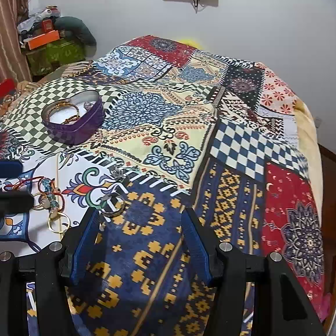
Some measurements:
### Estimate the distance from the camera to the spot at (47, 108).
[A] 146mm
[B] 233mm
[B]

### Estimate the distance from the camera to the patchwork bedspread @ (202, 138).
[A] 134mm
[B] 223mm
[B]

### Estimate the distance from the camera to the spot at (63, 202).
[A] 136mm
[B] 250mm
[A]

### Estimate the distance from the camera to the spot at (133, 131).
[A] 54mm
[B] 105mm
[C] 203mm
[C]

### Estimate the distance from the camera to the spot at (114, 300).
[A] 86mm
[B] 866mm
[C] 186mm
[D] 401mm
[A]

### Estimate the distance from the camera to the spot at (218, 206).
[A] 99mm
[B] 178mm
[B]

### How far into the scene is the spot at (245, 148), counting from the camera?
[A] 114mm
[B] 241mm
[B]

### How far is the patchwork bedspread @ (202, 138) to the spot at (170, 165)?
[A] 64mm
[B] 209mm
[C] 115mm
[A]

